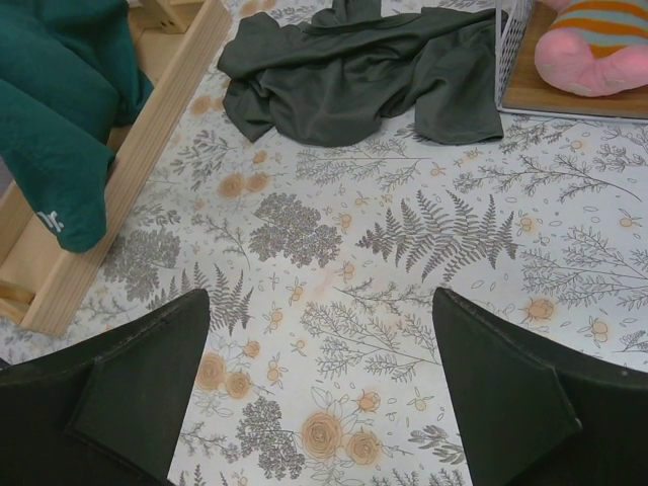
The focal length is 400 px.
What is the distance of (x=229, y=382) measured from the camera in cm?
42.6

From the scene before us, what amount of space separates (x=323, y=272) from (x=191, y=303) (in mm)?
306

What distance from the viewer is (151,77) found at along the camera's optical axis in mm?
697

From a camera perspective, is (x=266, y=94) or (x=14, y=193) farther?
(x=14, y=193)

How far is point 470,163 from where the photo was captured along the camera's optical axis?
41.6cm

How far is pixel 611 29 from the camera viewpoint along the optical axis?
329 millimetres

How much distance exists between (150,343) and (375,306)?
0.315 m

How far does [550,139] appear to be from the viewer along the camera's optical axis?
15.50 inches

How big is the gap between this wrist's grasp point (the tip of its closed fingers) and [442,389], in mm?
248

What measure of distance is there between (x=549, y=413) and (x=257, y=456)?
1.223 feet

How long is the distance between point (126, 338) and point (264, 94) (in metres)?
0.500

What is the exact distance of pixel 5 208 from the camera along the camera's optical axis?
63.8 cm

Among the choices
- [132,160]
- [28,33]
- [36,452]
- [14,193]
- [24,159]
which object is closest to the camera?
[36,452]

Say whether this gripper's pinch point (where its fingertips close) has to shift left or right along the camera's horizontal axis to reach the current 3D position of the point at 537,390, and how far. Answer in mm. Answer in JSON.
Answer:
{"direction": "right", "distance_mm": 43}

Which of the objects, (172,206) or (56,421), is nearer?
(56,421)

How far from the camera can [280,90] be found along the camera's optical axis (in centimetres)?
50.3

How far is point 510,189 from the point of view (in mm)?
390

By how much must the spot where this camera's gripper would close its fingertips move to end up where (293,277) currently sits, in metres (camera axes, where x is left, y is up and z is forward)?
(0.033, -0.015, 0.295)

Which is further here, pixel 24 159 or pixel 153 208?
pixel 153 208

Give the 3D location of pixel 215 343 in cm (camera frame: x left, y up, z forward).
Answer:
(12.4, -10.9, 45.0)

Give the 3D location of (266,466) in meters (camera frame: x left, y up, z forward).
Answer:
(0.055, -0.210, 0.378)

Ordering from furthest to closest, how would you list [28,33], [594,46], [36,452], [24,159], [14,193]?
1. [14,193]
2. [28,33]
3. [24,159]
4. [594,46]
5. [36,452]

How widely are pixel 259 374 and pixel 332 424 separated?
0.310 feet

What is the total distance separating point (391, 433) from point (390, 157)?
28.8 centimetres

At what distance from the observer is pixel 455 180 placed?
41.6cm

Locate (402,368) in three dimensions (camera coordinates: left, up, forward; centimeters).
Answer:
(-7.2, -11.1, 36.6)

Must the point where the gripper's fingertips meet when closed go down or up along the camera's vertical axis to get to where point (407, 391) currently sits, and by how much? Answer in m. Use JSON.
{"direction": "down", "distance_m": 0.110}
